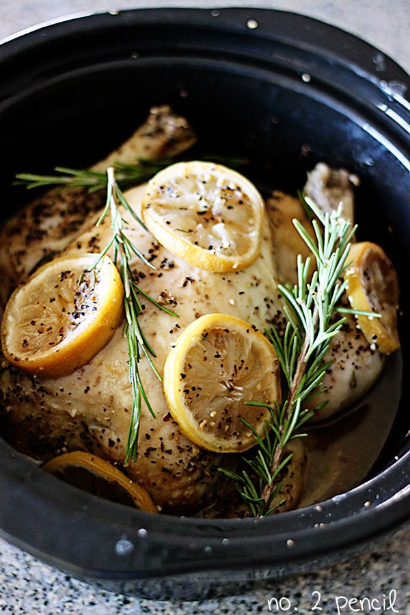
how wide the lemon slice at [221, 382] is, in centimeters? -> ~5.7 cm
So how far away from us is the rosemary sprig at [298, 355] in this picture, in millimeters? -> ~463 mm
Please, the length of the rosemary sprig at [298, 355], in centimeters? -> ~13.4 cm
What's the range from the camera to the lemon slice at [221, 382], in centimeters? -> ~43.5 cm
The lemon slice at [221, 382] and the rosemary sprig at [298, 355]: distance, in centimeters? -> ~4.6 cm
